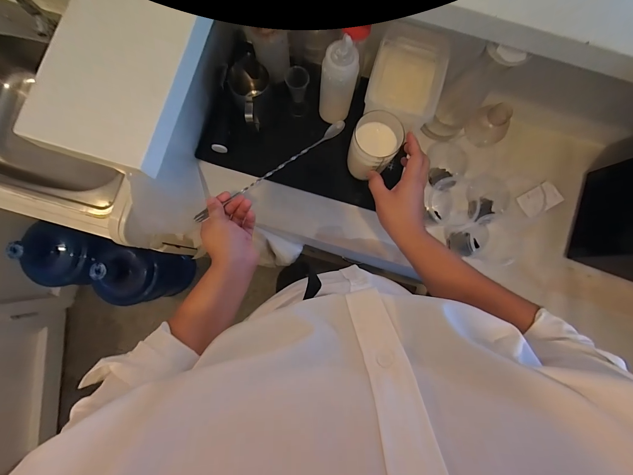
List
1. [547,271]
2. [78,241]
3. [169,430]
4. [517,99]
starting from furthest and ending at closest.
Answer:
[78,241]
[517,99]
[547,271]
[169,430]

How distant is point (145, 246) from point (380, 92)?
596 millimetres

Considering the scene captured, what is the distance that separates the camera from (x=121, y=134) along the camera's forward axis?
0.481m

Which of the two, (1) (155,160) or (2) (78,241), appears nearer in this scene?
(1) (155,160)

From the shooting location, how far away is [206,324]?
0.377 m

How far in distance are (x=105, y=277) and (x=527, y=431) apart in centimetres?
114.0

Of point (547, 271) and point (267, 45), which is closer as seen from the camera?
point (267, 45)

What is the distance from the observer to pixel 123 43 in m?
0.447

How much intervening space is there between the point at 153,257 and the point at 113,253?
14.7 cm

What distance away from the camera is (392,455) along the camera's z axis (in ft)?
0.486

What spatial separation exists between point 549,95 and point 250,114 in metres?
0.660

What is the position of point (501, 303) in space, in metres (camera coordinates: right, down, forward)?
(0.237, 0.084, 0.367)

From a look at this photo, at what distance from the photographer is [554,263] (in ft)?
2.006

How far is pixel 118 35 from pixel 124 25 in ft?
0.059

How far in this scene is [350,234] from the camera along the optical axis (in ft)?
2.060

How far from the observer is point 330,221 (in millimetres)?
630

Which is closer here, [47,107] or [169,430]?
[169,430]

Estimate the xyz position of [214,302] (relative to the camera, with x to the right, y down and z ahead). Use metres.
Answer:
(-0.139, 0.089, 0.393)

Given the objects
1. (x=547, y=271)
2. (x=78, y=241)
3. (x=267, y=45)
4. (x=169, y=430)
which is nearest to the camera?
(x=169, y=430)

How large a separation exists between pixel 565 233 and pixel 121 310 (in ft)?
5.190

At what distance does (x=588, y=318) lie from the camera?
608mm

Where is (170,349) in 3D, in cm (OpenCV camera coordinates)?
(-17.8, 13.7, 35.0)

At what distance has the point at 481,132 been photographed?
2.096 ft
